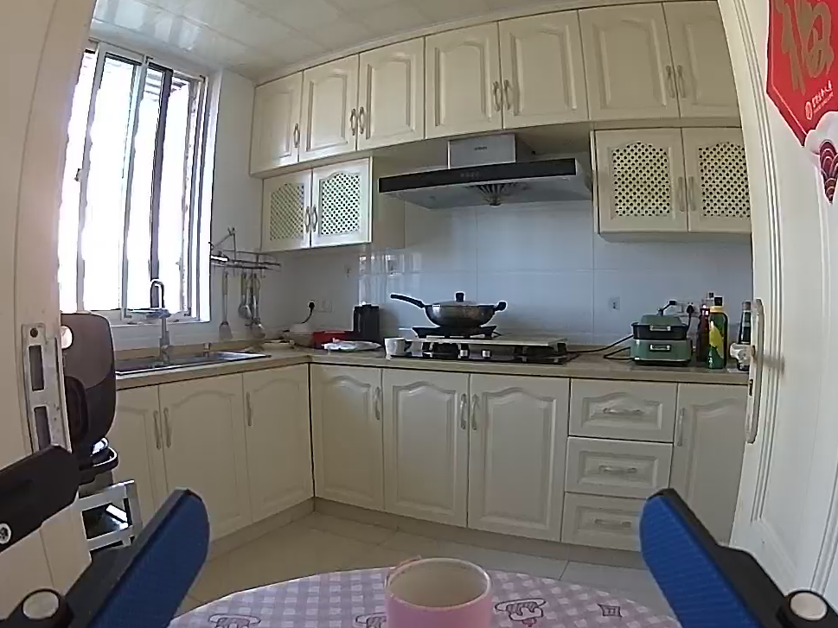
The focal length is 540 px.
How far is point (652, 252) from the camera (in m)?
2.20
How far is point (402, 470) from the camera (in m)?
2.25
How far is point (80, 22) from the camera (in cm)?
40.3
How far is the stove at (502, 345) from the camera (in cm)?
237.6
